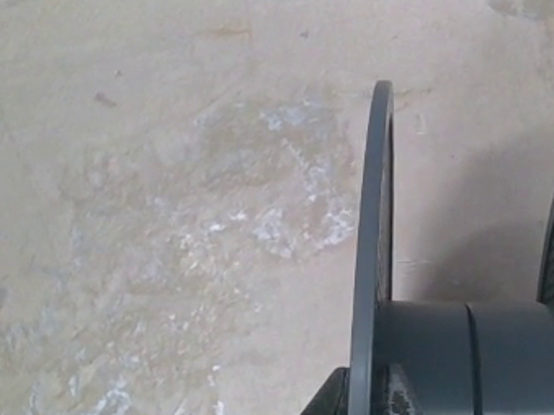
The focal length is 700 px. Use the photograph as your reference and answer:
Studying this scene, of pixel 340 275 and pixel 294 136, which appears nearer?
pixel 340 275

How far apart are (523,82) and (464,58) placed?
0.098 ft

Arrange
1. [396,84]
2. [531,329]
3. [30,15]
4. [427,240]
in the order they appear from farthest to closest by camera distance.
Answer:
[30,15] → [396,84] → [427,240] → [531,329]

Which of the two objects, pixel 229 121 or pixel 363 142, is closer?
pixel 363 142

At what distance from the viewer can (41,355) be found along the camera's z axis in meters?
0.352

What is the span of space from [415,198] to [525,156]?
0.053 meters

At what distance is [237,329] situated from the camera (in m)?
0.326

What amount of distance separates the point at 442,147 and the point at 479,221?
0.038 m

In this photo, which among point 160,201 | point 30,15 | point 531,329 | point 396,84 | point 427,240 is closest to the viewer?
point 531,329

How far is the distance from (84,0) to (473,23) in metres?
0.199

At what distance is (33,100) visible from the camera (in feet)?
1.262

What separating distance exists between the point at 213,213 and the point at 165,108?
5.9 centimetres

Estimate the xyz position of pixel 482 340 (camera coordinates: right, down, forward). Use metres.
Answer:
(0.051, 0.033, 0.167)

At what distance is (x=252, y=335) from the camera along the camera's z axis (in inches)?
12.74

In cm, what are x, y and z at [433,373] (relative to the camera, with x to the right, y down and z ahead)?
(3.7, 4.0, 16.2)

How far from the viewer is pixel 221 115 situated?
35.2 centimetres

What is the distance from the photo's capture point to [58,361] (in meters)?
0.349

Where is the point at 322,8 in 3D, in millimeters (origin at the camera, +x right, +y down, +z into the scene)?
(24, -96, 349)

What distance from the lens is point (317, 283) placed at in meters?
0.320

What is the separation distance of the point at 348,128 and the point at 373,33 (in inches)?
1.89

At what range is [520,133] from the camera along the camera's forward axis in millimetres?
307

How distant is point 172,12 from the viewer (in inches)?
14.68
